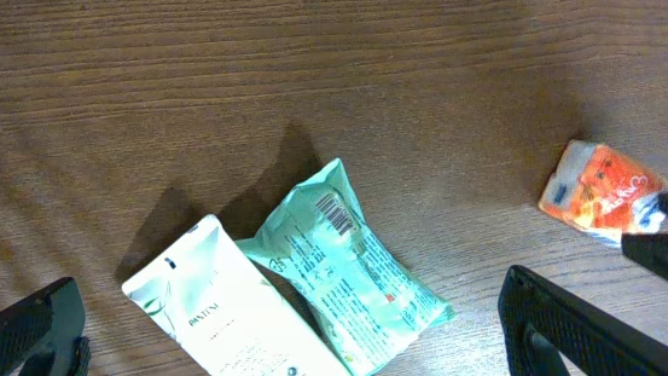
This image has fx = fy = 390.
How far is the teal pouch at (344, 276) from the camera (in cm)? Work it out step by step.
Physical size ≈ 11.2 cm
Edges: (285, 197), (401, 351)
Apparent size = √((401 − 285)² + (351 − 197)²) = 193 px
Depth = focal length × physical size / apparent size = 390 × 11.2 / 193 = 22.6 cm
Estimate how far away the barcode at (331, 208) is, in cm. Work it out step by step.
Physical size ≈ 2.3 cm
Edges: (322, 197), (348, 229)
Apparent size = √((348 − 322)² + (229 − 197)²) = 41 px
Depth = focal length × physical size / apparent size = 390 × 2.3 / 41 = 21.9 cm
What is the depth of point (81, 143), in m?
0.221
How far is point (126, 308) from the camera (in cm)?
23.8
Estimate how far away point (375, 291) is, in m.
0.220
